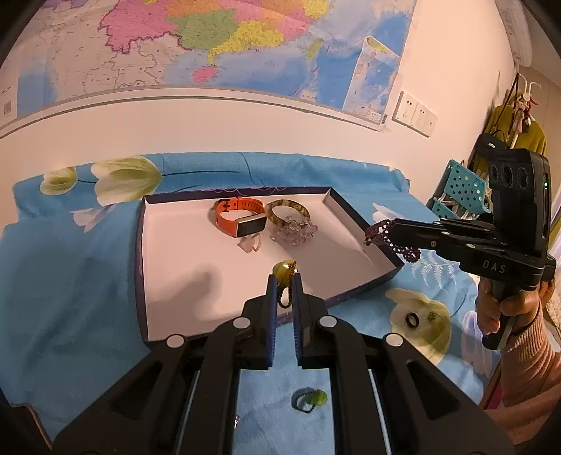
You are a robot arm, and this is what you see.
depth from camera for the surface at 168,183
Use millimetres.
307mm

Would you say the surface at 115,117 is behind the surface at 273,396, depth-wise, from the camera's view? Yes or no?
yes

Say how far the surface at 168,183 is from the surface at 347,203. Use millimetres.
290mm

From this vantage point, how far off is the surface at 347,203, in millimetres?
336mm

